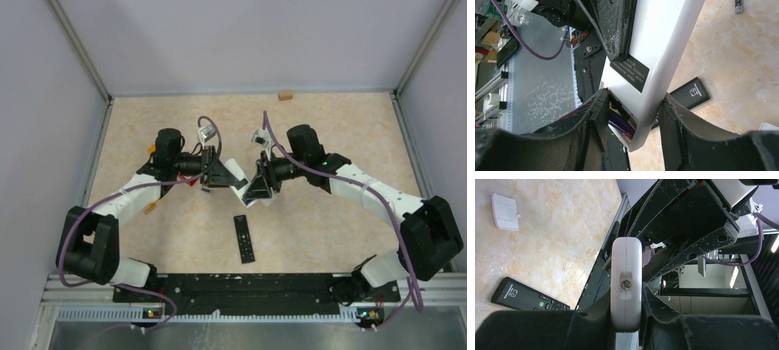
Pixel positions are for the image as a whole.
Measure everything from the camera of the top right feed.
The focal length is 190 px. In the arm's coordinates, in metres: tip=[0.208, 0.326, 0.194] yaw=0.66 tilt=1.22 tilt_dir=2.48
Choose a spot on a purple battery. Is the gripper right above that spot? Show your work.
Purple battery: pixel (620, 123)
Going straight down, the gripper lands at: (633, 93)
Error right in the image: about -0.001 m
Error up in the image: about -0.023 m
Image right, in the arm's axes = (cos(yaw), sin(yaw)) = (cos(0.66), sin(0.66)) = (0.790, 0.613)
Image up, in the arm's axes = (-sin(yaw), cos(yaw)) = (-0.613, 0.790)
Move = error right * image right + error up * image up = -0.001 * (0.790, 0.613) + (-0.023) * (-0.613, 0.790) = (0.013, -0.019) m
New position = tip + move = (0.208, 0.326) + (0.013, -0.019) = (0.221, 0.307) m
Length of the move = sqrt(0.013^2 + (-0.019)^2) = 0.023 m
Lined up (within 0.02 m)? 0.023 >= 0.02, so no
